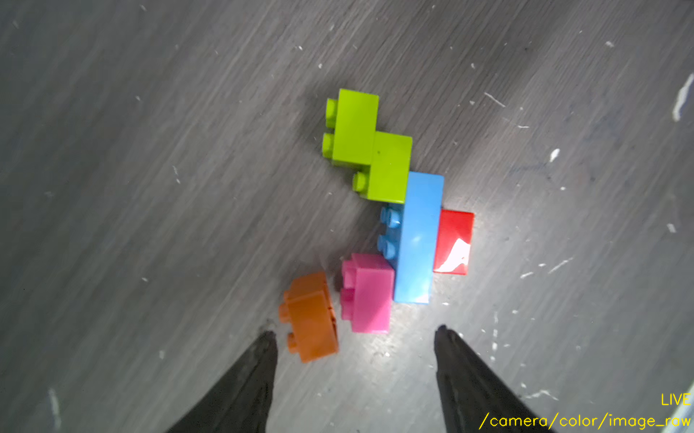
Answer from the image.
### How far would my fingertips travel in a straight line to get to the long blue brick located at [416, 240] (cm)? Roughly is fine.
6 cm

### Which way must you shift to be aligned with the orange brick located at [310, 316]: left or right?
Left

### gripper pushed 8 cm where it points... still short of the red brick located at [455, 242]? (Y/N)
N

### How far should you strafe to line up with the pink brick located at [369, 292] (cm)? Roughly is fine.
1 cm to the right

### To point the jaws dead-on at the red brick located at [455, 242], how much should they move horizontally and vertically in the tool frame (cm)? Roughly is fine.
5 cm to the right, 2 cm up

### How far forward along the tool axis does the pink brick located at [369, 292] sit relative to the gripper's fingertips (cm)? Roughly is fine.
3 cm

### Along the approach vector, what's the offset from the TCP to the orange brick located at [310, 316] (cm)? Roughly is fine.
2 cm

